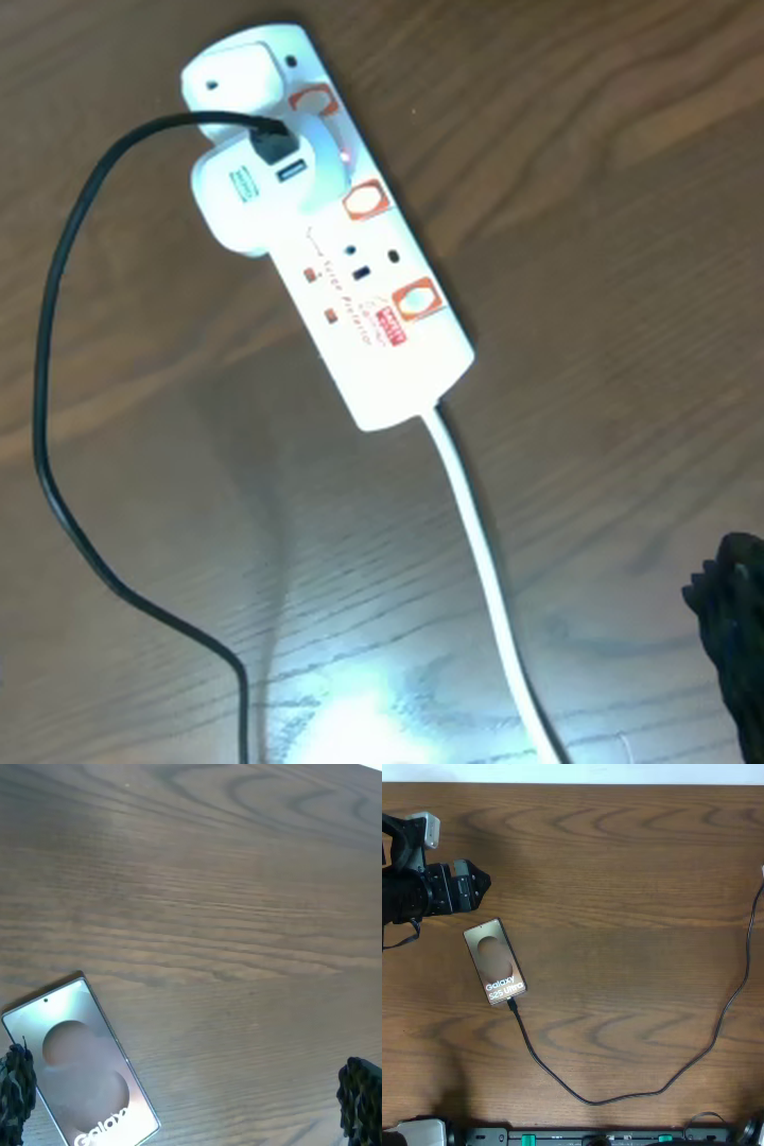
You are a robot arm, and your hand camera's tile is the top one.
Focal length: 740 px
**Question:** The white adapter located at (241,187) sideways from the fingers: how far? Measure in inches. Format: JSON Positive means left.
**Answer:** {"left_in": 1.2}

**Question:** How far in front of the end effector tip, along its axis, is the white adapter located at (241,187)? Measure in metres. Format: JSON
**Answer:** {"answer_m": 0.255}

